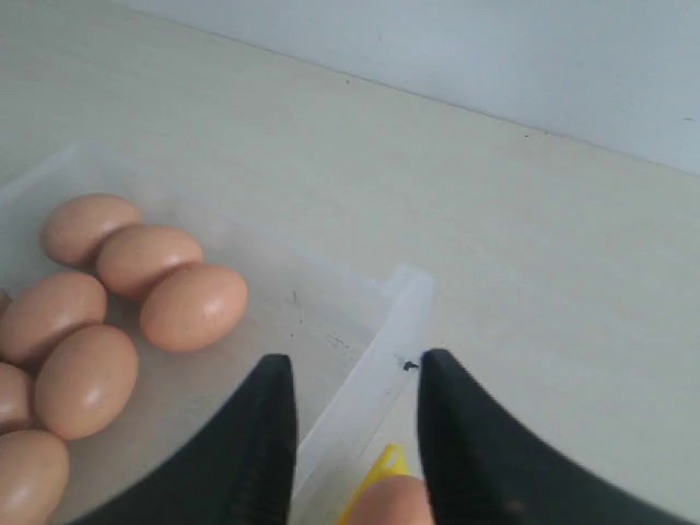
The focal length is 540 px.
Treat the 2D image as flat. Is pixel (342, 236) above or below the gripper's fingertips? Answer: Above
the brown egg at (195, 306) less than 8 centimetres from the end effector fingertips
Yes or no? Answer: No
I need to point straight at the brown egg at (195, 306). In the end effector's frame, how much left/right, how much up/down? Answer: 7.8 centimetres left, 5.5 centimetres down
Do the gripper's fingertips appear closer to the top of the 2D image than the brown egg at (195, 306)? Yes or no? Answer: No
